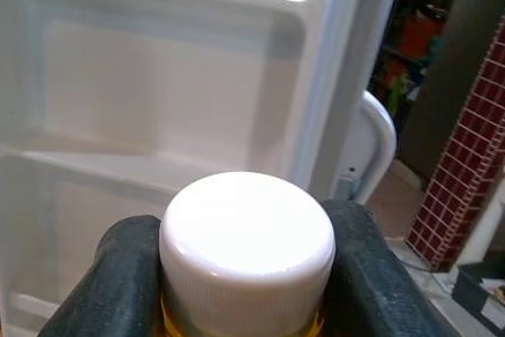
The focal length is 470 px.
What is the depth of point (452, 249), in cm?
145.1
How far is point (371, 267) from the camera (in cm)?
7.0
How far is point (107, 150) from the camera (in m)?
0.545
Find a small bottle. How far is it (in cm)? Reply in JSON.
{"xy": [247, 242], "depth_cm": 7.1}
